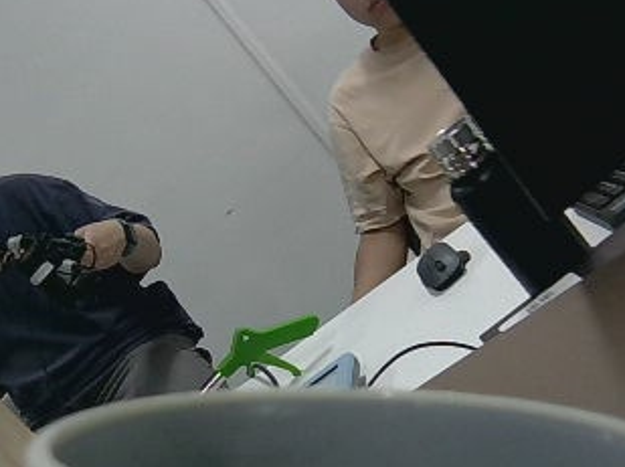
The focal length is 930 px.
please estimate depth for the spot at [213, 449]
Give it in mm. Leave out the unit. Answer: 151
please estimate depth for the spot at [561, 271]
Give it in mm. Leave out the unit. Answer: 869
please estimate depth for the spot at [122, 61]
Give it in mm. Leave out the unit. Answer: 2645
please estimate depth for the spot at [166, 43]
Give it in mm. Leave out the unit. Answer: 2620
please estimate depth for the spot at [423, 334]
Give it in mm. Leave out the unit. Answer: 1169
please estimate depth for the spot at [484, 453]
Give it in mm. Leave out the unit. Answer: 147
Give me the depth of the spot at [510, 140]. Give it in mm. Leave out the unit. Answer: 769
